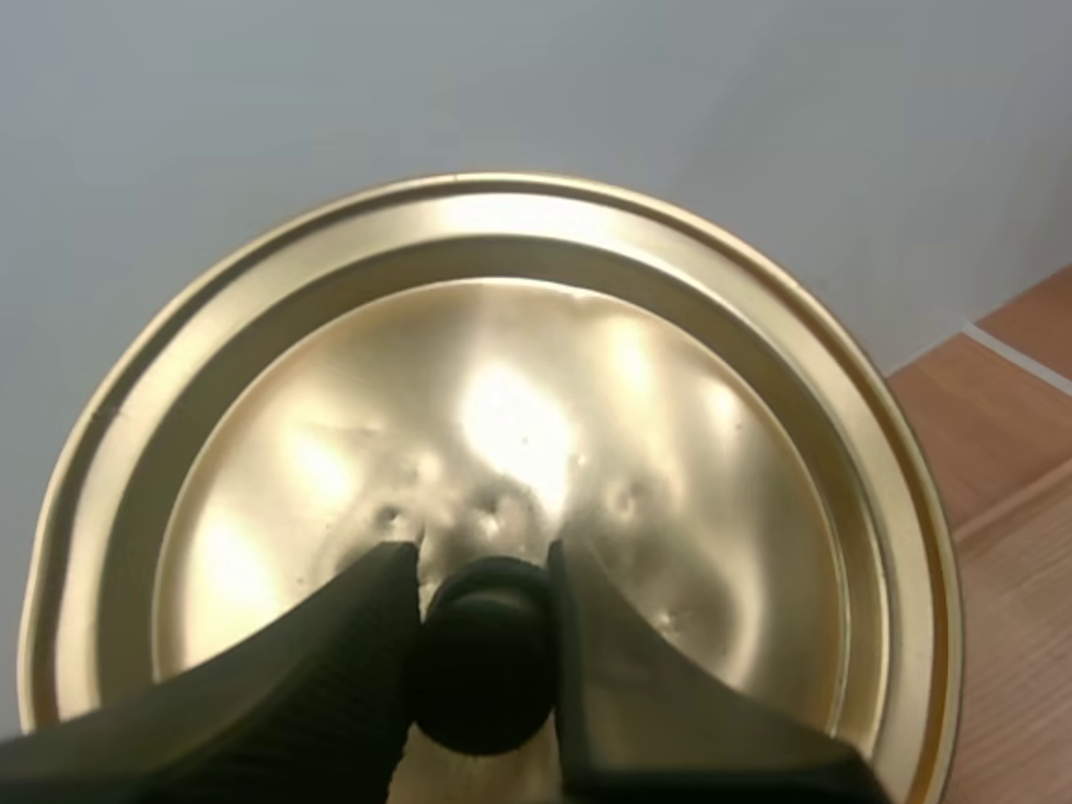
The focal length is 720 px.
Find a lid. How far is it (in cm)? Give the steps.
Position in the image: (471, 365)
Opposite edges: (76, 428), (945, 527)
Size in the image = sqrt((945 - 76)**2 + (527 - 428)**2) = 875 px
Physical size ~ 16.8 cm
Distance from the camera = focal length * physical size / size in the image = 720 * 16.8 / 875 = 13.8 cm
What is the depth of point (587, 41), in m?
0.346
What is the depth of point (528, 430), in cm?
14.8
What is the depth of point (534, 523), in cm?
14.4
